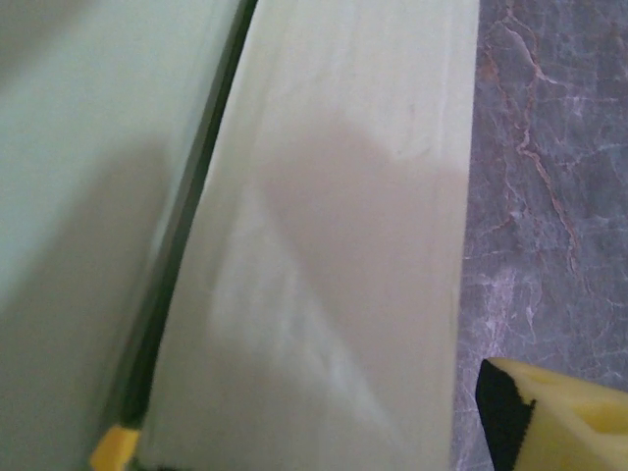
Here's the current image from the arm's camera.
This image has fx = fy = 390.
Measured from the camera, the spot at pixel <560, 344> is 15.3 cm away.
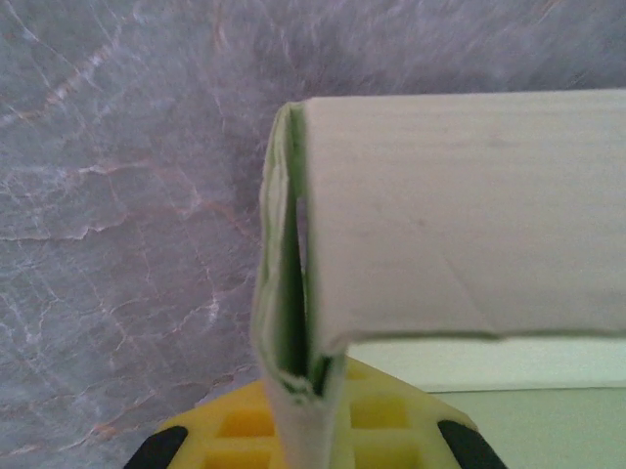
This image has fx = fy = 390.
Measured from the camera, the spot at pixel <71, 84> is 12.1 cm away.
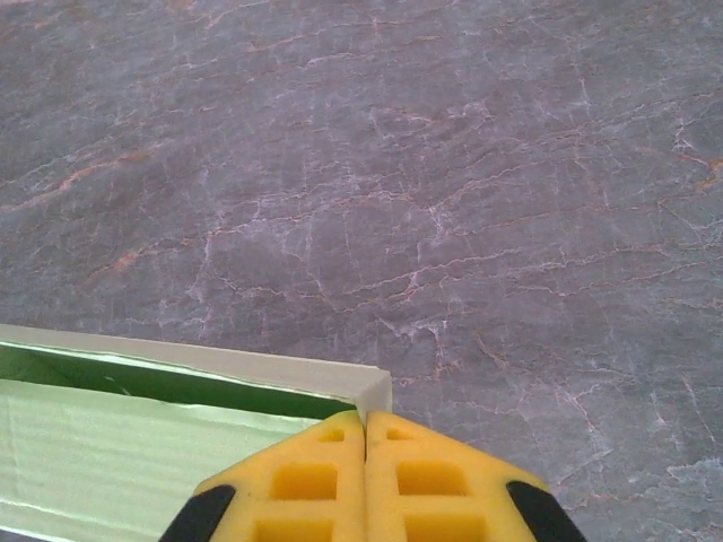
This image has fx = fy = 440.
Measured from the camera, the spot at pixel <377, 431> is 8.0 cm away.
